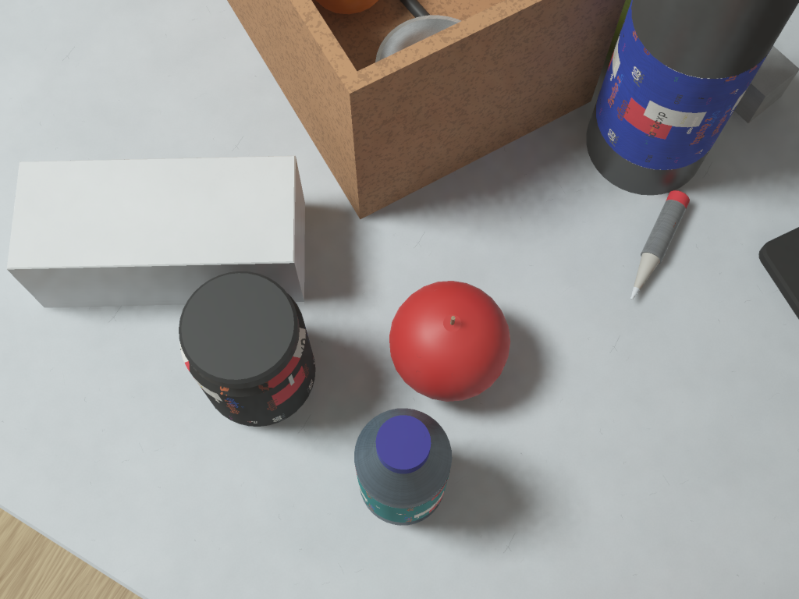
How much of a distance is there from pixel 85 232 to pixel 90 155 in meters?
0.12

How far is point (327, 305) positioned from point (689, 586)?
0.30 meters

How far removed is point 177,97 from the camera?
0.76 metres

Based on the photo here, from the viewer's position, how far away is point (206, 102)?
2.495ft

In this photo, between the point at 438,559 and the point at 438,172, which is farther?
the point at 438,172

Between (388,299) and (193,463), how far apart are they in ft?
0.57

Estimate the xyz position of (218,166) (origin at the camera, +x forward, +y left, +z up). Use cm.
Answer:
(66.0, 11.9, 8.8)

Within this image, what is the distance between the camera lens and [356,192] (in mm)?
691

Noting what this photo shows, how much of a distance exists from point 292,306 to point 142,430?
15.9cm

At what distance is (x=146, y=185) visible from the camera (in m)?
0.66

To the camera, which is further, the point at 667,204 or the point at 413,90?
the point at 667,204

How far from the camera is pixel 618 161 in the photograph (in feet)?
2.32

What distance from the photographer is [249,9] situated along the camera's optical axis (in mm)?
725

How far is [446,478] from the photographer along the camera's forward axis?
1.890 ft

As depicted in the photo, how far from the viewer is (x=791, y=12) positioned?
55.1 centimetres

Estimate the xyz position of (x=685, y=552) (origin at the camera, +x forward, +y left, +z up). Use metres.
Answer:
(0.646, -0.184, -0.163)

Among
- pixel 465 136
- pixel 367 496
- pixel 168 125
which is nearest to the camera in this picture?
pixel 367 496
